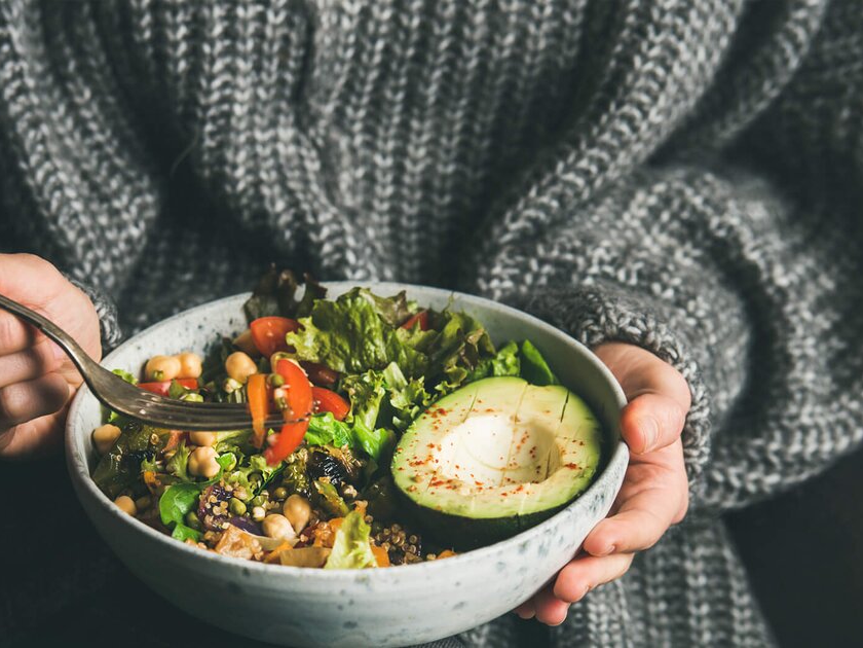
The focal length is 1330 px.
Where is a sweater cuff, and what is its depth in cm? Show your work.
Position in the image: (637, 331)
Opposite edges: (540, 289), (708, 420)
Size in the image = sqrt((708 - 540)^2 + (420 - 289)^2) = 213 px
Real size: about 8.2 cm
Distance from the camera = focal length * real size / size in the image = 1330 * 8.2 / 213 = 51.2 cm
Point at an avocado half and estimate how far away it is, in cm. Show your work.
Position in the image: (496, 459)
Opposite edges: (403, 494), (597, 422)
Size in the image = sqrt((597 - 403)^2 + (494 - 422)^2) = 207 px
Real size: about 6.9 cm
Distance from the camera = focal length * real size / size in the image = 1330 * 6.9 / 207 = 44.3 cm
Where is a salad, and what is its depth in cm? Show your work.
Position in the image: (332, 431)
Opposite edges: (96, 461), (591, 420)
Size in the image = sqrt((591 - 96)^2 + (461 - 420)^2) = 497 px
Real size: about 17.0 cm
Distance from the camera = focal length * real size / size in the image = 1330 * 17.0 / 497 = 45.5 cm
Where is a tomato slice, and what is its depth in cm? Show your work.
Position in the image: (293, 411)
Opposite edges: (276, 464), (298, 364)
Size in the image = sqrt((298 - 276)^2 + (464 - 364)^2) = 102 px
Real size: about 3.5 cm
Distance from the camera = focal length * real size / size in the image = 1330 * 3.5 / 102 = 45.6 cm
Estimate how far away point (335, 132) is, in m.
0.636
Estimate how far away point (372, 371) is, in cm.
48.5
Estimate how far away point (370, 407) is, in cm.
47.0
